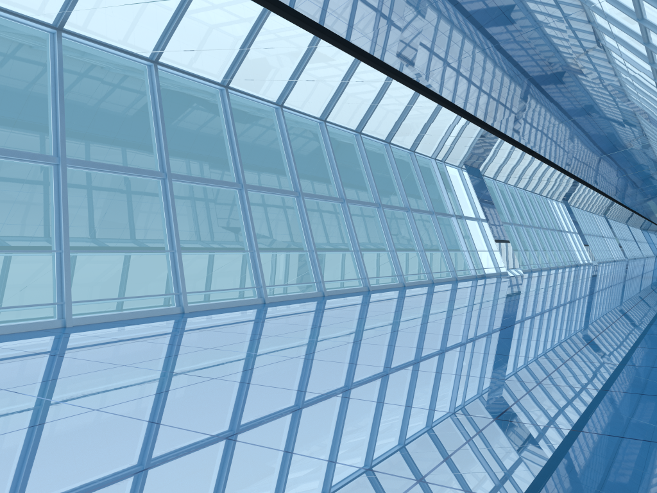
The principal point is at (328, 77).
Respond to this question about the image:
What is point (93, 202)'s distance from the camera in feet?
176

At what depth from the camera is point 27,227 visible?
177 feet

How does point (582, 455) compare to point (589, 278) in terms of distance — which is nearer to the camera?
point (582, 455)

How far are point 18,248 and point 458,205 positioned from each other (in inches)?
1943

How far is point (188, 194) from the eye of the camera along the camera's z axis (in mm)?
49942

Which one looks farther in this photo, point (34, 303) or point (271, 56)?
point (34, 303)

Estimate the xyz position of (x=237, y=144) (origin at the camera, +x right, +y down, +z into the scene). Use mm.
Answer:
(-1957, 1432, 11625)

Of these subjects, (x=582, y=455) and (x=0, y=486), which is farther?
(x=582, y=455)

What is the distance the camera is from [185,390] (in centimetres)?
355

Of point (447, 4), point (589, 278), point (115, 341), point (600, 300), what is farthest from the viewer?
point (589, 278)

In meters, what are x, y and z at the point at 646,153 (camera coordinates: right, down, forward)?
(10.95, 2.61, 18.70)

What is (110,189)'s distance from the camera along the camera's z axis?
176 feet

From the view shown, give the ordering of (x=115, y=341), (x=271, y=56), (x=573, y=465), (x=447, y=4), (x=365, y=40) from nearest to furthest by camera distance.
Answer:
1. (x=573, y=465)
2. (x=115, y=341)
3. (x=447, y=4)
4. (x=365, y=40)
5. (x=271, y=56)

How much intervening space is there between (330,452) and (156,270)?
169 ft

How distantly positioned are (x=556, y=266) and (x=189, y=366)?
31081mm

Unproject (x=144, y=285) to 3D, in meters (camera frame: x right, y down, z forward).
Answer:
(-16.69, 18.89, 49.16)

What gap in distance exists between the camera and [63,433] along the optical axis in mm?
2708

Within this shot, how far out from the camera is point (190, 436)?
8.67 feet

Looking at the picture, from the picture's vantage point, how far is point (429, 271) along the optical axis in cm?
1672

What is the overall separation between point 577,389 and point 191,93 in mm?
52655

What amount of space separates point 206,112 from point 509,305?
45.7 meters

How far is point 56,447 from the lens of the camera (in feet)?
8.25

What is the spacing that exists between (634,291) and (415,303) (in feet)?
19.0
